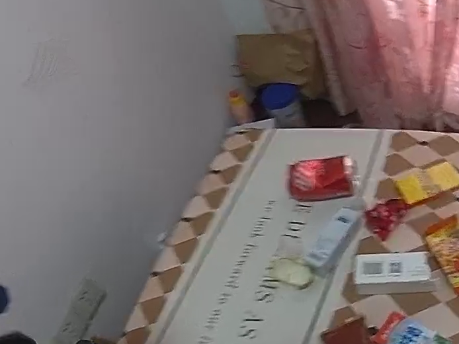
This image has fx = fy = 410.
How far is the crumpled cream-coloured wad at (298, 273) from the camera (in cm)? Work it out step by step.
Real size ≈ 7.4 cm
Edge pixels: (270, 263), (314, 280)
Size in the image = √((314 - 270)² + (280 - 263)²) = 47 px
Distance = focal length · real size / size in the image = 410 · 7.4 / 47 = 64.6 cm
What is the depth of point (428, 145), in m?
0.68
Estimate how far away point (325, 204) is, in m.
0.67
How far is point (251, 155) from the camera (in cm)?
80.1
